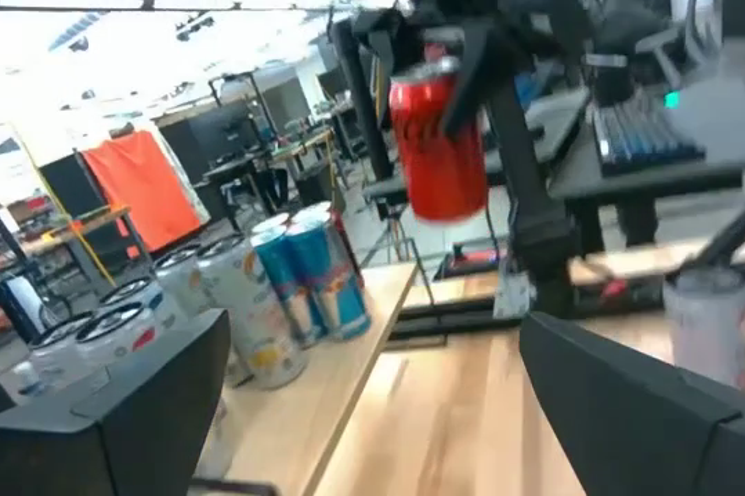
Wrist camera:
**Exchanging the shiny can at pixel 271,246 with the red can at pixel 444,162, does the shiny can at pixel 271,246 travel toward the image's right or left side?**
right

**In a horizontally flipped copy of this photo, which side of the shiny can at pixel 271,246 would the red can at pixel 444,162 be on: right or left?**
left

